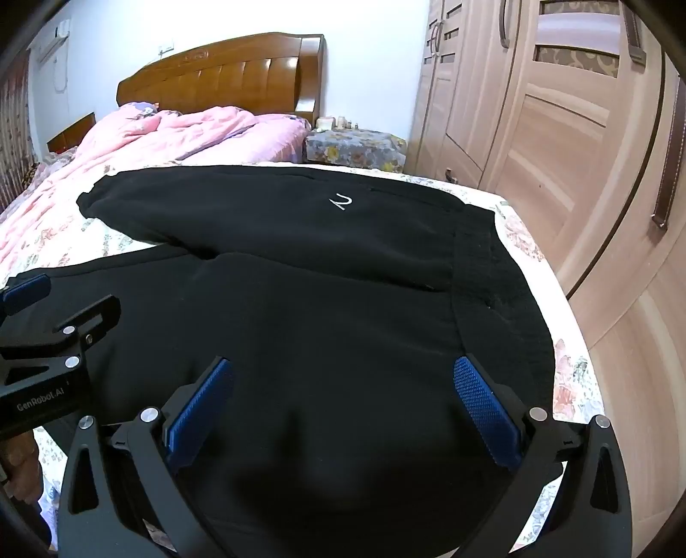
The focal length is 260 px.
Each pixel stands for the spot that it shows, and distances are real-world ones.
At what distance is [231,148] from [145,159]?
1.157 ft

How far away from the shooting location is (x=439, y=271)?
9.32 inches

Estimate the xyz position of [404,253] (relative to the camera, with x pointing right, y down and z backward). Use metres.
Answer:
(0.058, -0.030, -0.257)

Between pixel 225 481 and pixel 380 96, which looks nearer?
pixel 225 481

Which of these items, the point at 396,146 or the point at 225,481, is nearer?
the point at 225,481

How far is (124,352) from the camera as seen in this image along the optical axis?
0.533ft

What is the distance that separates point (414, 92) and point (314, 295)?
1683 millimetres

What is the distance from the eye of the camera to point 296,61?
44.59 inches

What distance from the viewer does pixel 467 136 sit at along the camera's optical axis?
2.022ft

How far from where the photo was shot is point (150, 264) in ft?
0.769

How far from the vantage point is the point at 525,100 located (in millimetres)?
324

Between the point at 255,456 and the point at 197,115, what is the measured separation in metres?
1.619

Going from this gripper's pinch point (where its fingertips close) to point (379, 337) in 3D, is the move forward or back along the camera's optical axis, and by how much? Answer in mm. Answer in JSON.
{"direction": "forward", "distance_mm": 67}

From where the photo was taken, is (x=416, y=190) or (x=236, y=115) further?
(x=236, y=115)

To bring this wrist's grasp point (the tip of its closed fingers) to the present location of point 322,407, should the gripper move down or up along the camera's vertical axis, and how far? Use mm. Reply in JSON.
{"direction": "down", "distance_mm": 43}

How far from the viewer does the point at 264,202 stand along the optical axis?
31.9 centimetres

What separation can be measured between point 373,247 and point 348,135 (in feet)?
4.507

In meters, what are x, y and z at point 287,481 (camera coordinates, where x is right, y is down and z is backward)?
(-0.034, 0.114, -0.120)

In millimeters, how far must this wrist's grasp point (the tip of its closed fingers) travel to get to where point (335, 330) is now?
70

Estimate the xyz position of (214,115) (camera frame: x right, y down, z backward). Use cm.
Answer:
(-69.9, -90.5, -108.5)

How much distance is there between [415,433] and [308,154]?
1.440 metres

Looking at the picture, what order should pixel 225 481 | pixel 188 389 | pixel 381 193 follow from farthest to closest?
pixel 381 193 → pixel 225 481 → pixel 188 389

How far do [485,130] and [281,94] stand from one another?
127.8 centimetres

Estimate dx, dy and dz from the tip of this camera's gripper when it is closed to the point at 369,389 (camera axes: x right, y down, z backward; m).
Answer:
(0.015, 0.033, -0.038)

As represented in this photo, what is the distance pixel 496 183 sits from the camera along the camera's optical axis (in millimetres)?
472

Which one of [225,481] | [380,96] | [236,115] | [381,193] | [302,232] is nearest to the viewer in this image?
[225,481]

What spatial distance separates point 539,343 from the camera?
0.178 meters
